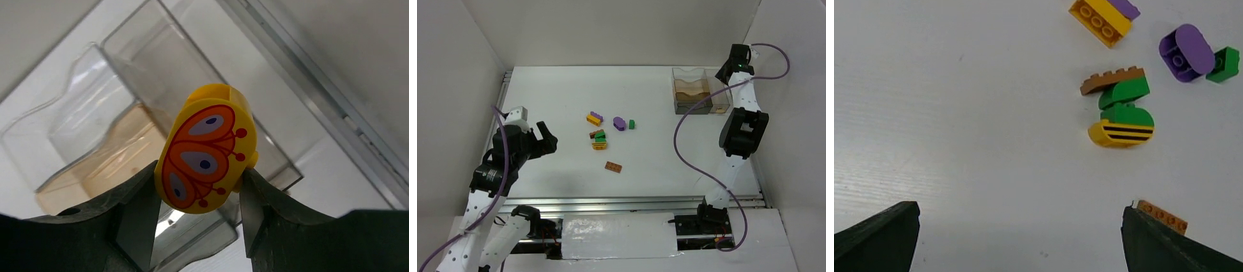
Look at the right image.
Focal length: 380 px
**lateral delta fingertips to the small green brick near (1223, 63)**
22.8 cm right

**How much further along its pointing direction must the tool tip go to reach the level of the small green brick near (1223, 63)?**
approx. 29.8 cm

